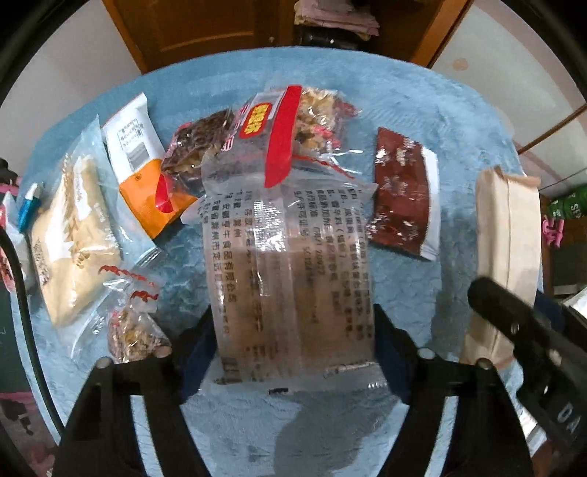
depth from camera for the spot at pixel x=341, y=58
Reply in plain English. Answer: The distance from the camera to the spot at pixel x=341, y=58 is 13.8 cm.
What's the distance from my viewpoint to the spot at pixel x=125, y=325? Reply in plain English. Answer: The depth of the spot at pixel x=125, y=325 is 8.9 cm.
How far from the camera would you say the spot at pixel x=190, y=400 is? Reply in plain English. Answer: Seen from the camera, the spot at pixel x=190, y=400 lies at a depth of 10.3 cm.
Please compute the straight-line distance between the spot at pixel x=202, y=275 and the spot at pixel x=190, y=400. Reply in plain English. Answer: The distance from the spot at pixel x=202, y=275 to the spot at pixel x=190, y=400 is 7.8 cm.
